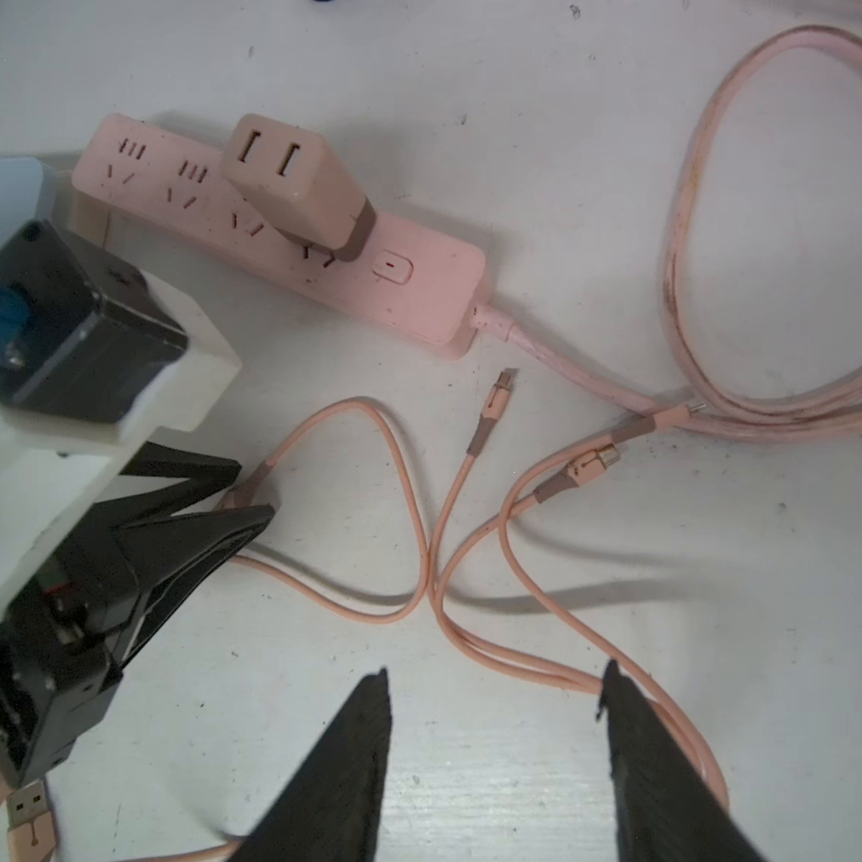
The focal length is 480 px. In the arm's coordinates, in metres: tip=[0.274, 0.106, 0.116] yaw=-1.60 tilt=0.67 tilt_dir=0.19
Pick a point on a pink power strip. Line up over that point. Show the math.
Pink power strip: pixel (394, 290)
Where the gripper would land: (540, 610)
Offset right in the image ~ -0.059 m
Offset up in the image ~ 0.125 m
Image right, in the arm's axes = (cos(yaw), sin(yaw)) = (cos(-1.60), sin(-1.60)) = (-0.029, -1.000)
Image up, in the arm's axes = (-sin(yaw), cos(yaw)) = (1.000, -0.029)
Move = offset right * image right + offset up * image up = -0.059 * (-0.029, -1.000) + 0.125 * (1.000, -0.029) = (0.127, 0.055) m
Goal = tip + move = (0.274, 0.106) + (0.127, 0.055) = (0.401, 0.161) m
Length of the move = sqrt(0.127**2 + 0.055**2) = 0.138 m
Lined up to begin with (within 0.02 m)? 0.138 >= 0.02, so no
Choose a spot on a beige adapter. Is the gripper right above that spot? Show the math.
Beige adapter: pixel (292, 194)
Where the gripper would land: (540, 610)
Offset right in the image ~ -0.081 m
Offset up in the image ~ 0.141 m
Image right, in the arm's axes = (cos(yaw), sin(yaw)) = (cos(-1.60), sin(-1.60)) = (-0.029, -1.000)
Image up, in the arm's axes = (-sin(yaw), cos(yaw)) = (1.000, -0.029)
Move = offset right * image right + offset up * image up = -0.081 * (-0.029, -1.000) + 0.141 * (1.000, -0.029) = (0.143, 0.077) m
Goal = tip + move = (0.274, 0.106) + (0.143, 0.077) = (0.417, 0.183) m
Length of the move = sqrt(0.143**2 + 0.077**2) = 0.162 m
Lined up (within 0.02 m)? 0.162 >= 0.02, so no
